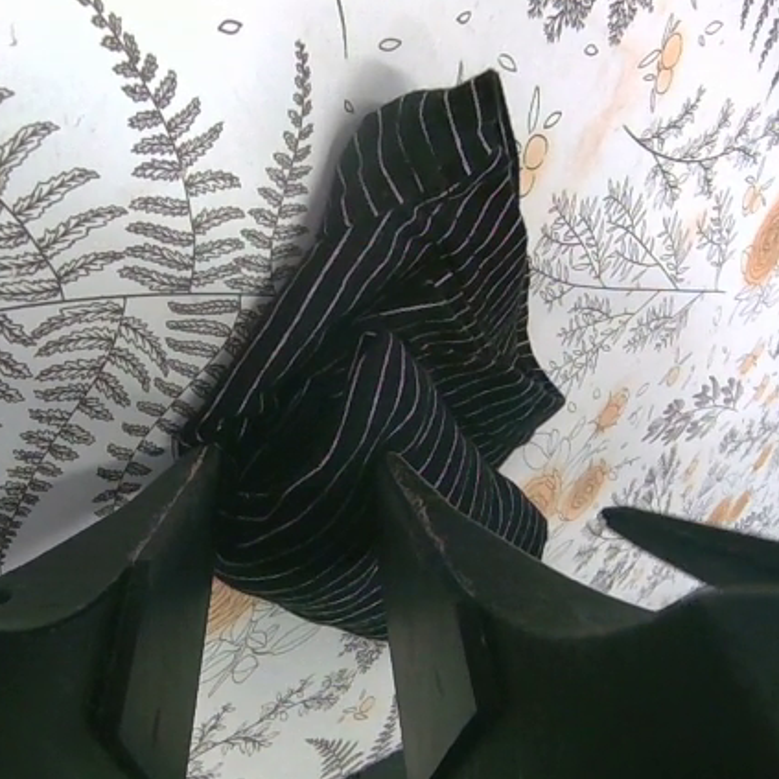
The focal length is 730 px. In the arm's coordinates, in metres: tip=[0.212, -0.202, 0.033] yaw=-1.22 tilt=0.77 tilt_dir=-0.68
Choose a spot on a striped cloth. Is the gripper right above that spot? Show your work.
Striped cloth: at (391, 350)
Where the gripper would land: (293, 467)
Error right in the picture: about 0.022 m
Error up in the picture: about 0.022 m
Picture right, in the arm's axes = (cos(yaw), sin(yaw)) = (cos(-1.22), sin(-1.22)) = (0.344, -0.939)
Picture up, in the arm's axes = (-sin(yaw), cos(yaw)) = (0.939, 0.344)
Move = error right * picture right + error up * picture up = 0.022 * (0.344, -0.939) + 0.022 * (0.939, 0.344) = (0.028, -0.013) m
Goal = tip + move = (0.212, -0.202) + (0.028, -0.013) = (0.240, -0.215) m
Distance to move = sqrt(0.028^2 + (-0.013)^2) = 0.031 m
Lined up (within 0.02 m)? 0.031 >= 0.02, so no
